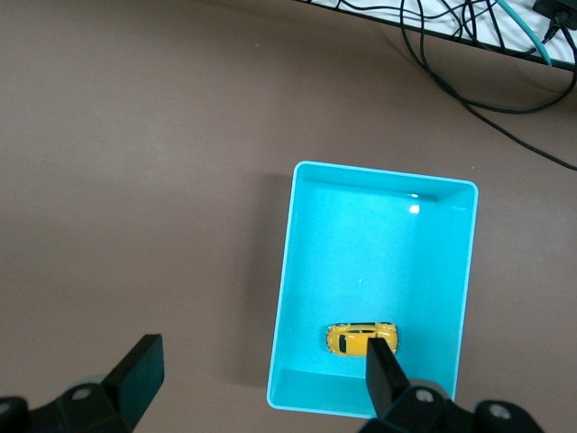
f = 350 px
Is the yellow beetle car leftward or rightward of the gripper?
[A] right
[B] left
A

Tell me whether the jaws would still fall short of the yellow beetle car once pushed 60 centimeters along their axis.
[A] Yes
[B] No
B

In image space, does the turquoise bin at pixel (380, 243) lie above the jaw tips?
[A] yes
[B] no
A

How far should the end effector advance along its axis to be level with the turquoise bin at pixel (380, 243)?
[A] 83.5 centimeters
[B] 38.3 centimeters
B

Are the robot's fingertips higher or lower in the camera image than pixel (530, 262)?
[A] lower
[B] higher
A

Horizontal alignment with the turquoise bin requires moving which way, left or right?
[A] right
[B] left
A

